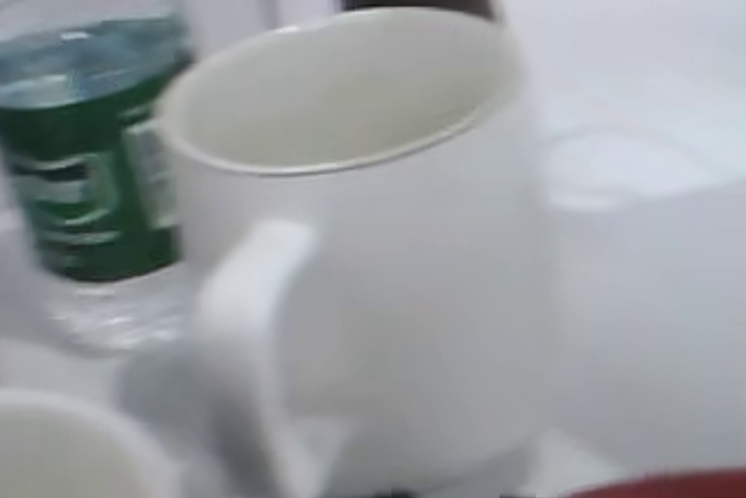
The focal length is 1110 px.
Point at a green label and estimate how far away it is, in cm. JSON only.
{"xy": [82, 159], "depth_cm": 26.8}
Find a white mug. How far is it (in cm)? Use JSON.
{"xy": [319, 227], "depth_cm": 20.9}
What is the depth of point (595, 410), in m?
0.266
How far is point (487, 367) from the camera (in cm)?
23.7
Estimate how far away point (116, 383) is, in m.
0.296
